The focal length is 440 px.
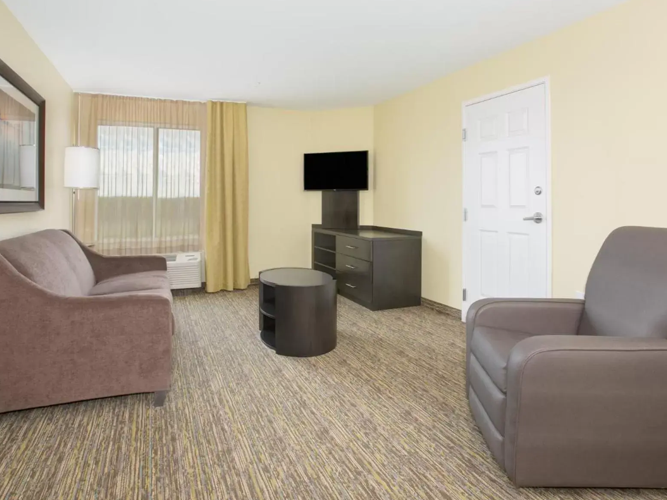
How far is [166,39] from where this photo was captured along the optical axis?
3.38m

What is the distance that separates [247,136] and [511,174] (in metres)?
3.43

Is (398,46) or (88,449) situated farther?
(398,46)

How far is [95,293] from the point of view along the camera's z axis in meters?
3.24

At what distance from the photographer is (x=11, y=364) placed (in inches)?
87.5

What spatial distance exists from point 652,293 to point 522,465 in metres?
0.90

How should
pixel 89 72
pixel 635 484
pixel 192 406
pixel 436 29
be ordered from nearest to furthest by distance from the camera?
pixel 635 484
pixel 192 406
pixel 436 29
pixel 89 72

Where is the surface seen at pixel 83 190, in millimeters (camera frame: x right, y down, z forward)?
(-2741, -664, 4976)

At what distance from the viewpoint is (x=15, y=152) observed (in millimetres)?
2948

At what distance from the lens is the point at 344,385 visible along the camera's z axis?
274 cm

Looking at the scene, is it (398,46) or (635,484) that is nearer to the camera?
(635,484)

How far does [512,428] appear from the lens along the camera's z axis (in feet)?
5.27

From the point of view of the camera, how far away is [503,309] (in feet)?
7.34

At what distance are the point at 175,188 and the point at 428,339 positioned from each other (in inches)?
139

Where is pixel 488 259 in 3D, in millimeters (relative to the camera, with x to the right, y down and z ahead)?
(1379, 79, 3827)

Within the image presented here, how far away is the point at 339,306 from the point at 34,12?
3.51m

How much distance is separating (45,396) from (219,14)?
2.48m

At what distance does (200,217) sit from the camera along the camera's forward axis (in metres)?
5.52

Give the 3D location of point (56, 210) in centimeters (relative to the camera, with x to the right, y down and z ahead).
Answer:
(-257, -37, 422)

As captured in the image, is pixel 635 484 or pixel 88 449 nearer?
pixel 635 484

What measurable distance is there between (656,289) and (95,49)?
4.18 metres

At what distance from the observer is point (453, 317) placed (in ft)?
14.1

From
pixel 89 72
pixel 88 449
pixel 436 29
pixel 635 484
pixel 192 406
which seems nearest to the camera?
pixel 635 484
